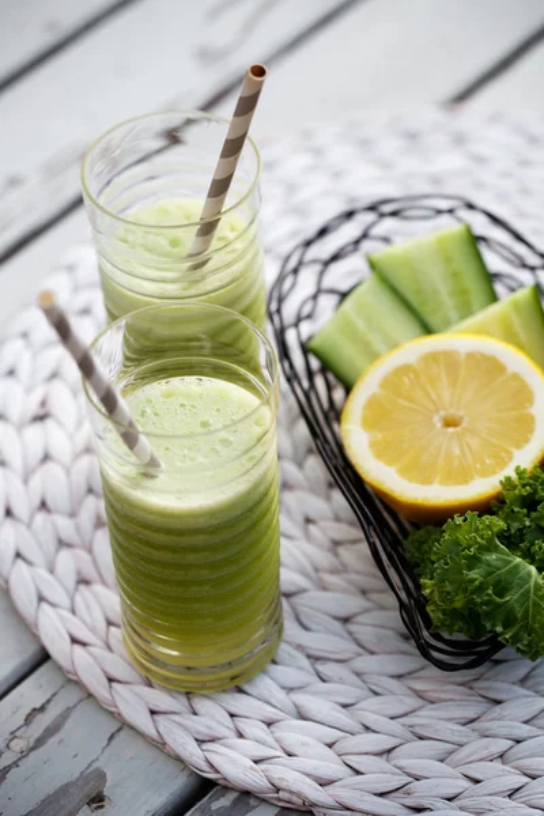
Before the grasp: does the second tall glass at pixel x=166, y=215 fit within a 4 cm grip aperture? nope
What's the physical length of the glass rim at pixel x=199, y=434? About 6.5 cm.
Which of the two, the glass rim at pixel x=199, y=434 or the cucumber stick at pixel x=438, y=276, is further from the camera? The cucumber stick, by depth.
Check the length of the tall glass at pixel x=195, y=493. It's about 13.4 cm long.
Does the tall glass at pixel x=195, y=493 surpass 14 cm in width? nope
The glass rim at pixel x=199, y=434 from the second tall glass at pixel x=166, y=215, distance? Straight line: 16.3 cm.
Pick the nearer of the tall glass at pixel x=195, y=493 and the second tall glass at pixel x=166, y=215. Pretty sure it's the tall glass.
